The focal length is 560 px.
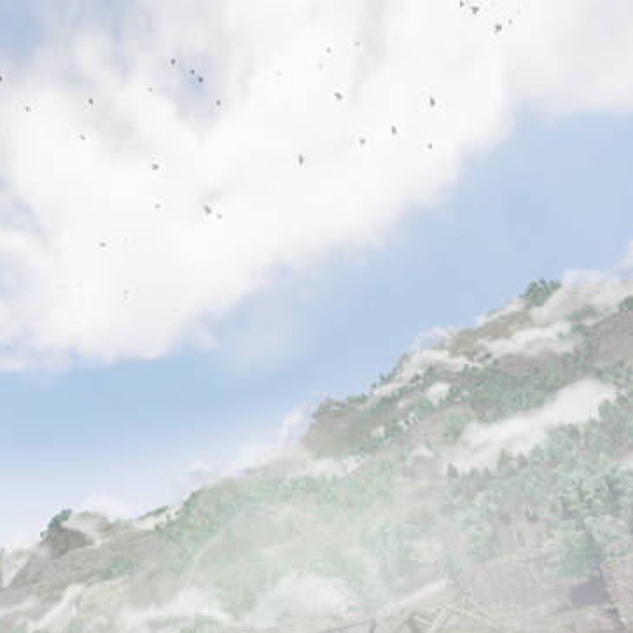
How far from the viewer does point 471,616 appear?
23.4 m

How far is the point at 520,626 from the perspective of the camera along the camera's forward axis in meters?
60.4

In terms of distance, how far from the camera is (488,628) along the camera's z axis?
23245 millimetres

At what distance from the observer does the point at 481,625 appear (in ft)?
76.4

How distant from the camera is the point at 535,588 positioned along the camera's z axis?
75988mm

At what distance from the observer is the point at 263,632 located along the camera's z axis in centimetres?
5255
